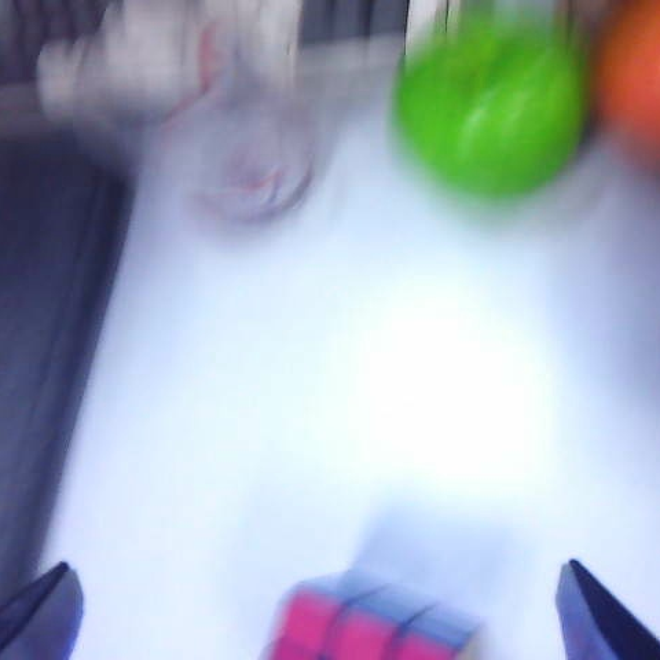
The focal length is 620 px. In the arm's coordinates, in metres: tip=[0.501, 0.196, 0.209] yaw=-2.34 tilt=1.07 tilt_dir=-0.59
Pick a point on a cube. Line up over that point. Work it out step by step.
Cube: at (378, 626)
Where the gripper would land: (494, 631)
Offset right in the image: about -0.027 m
Offset up in the image: about -0.001 m
Image right, in the arm's axes = (cos(yaw), sin(yaw)) = (cos(-2.34), sin(-2.34)) = (-0.696, -0.718)
Image up, in the arm's axes = (-sin(yaw), cos(yaw)) = (0.718, -0.696)
Move = offset right * image right + offset up * image up = -0.027 * (-0.696, -0.718) + (-0.001) * (0.718, -0.696) = (0.018, 0.020) m
Target = tip + move = (0.501, 0.196) + (0.018, 0.020) = (0.519, 0.216) m
Length of the move = sqrt(0.018^2 + 0.020^2) = 0.027 m
Lined up to begin with (within 0.02 m)? 0.027 >= 0.02, so no
